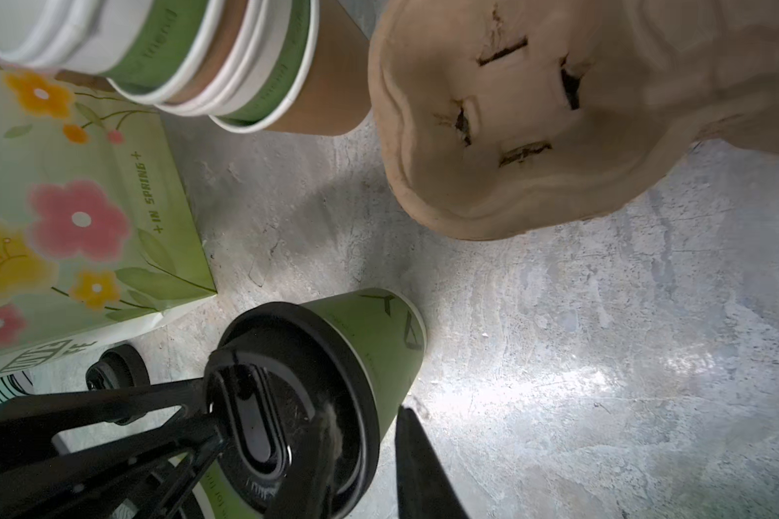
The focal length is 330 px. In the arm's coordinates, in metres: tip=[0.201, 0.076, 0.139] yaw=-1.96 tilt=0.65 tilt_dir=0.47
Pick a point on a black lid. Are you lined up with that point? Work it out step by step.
Black lid: pixel (285, 367)
Going straight down, the gripper lands at: (359, 427)
Gap right in the image: about -0.039 m
Gap up in the image: about 0.002 m
Image right, in the arm's axes = (cos(yaw), sin(yaw)) = (cos(-1.96), sin(-1.96)) = (-0.379, -0.925)
Image up, in the arm's axes = (-sin(yaw), cos(yaw)) = (0.925, -0.379)
Move = gap right * image right + gap up * image up = -0.039 * (-0.379, -0.925) + 0.002 * (0.925, -0.379) = (0.017, 0.035) m
Target = tip + move = (0.201, 0.076) + (0.017, 0.035) = (0.218, 0.111) m
Length of the move = sqrt(0.017^2 + 0.035^2) = 0.039 m
Lined up (within 0.02 m)? 0.039 >= 0.02, so no
